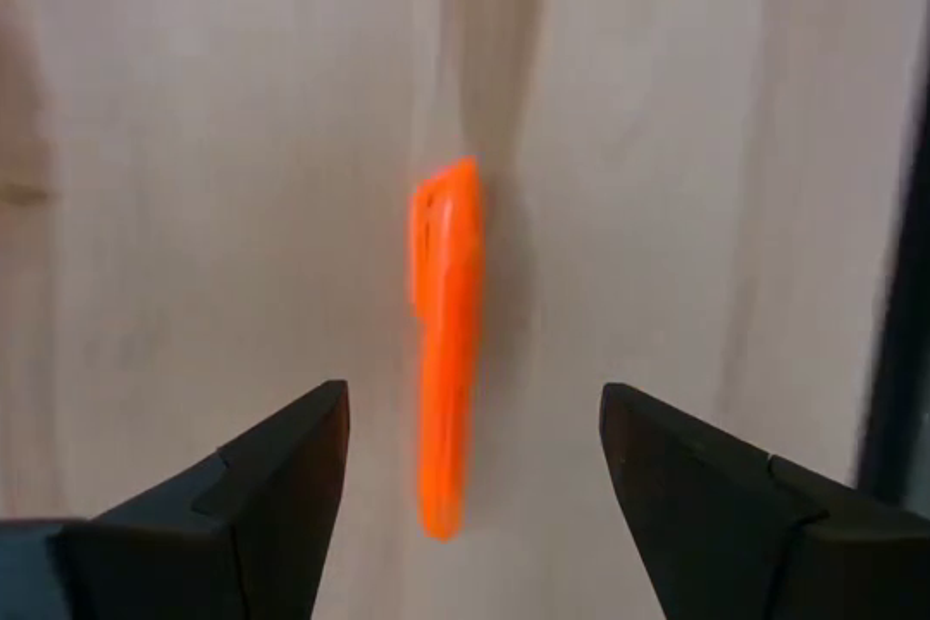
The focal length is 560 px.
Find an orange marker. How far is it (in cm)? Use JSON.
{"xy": [445, 341], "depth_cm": 12.4}
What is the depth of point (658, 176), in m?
0.141
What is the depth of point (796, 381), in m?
0.162
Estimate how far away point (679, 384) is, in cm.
15.4
